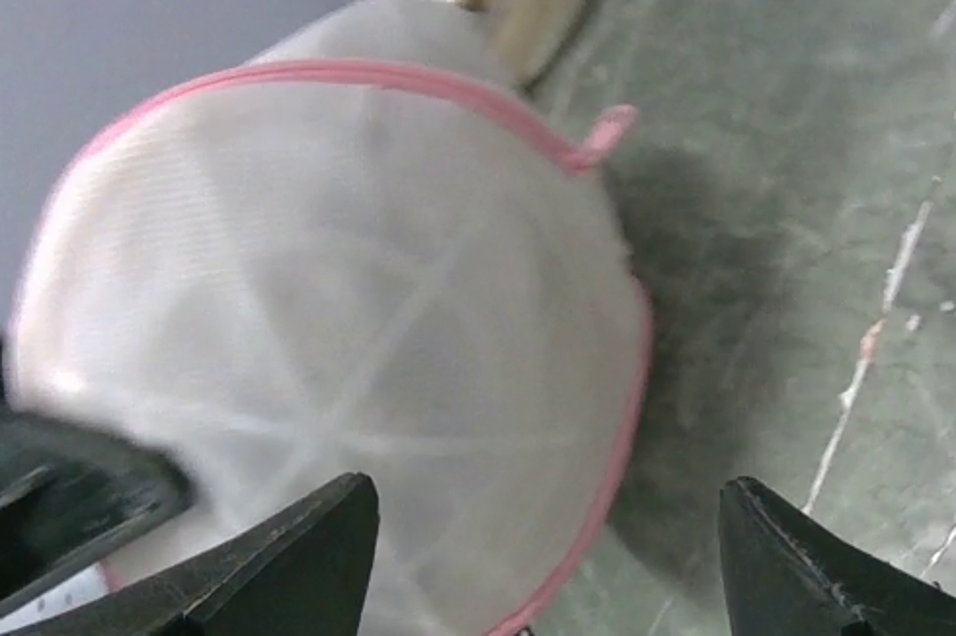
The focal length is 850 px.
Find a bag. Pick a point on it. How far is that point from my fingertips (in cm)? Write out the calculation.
Where the fingertips would meet: at (546, 496), depth ~ 14.9 cm
Bag: at (330, 295), depth ~ 18.3 cm
Ahead = object depth - fingertip depth = 18.3 - 14.9 = 3.4 cm
Right of the fingertips ~ -4.8 cm
Down from the fingertips ~ -3.9 cm
Straight-line distance = sqrt(ahead**2 + right**2 + down**2) = sqrt(3.4**2 + (-4.8)**2 + (-3.9)**2) = 7.1 cm
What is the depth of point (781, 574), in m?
0.10
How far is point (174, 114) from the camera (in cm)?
17.9
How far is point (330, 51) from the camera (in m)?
0.19
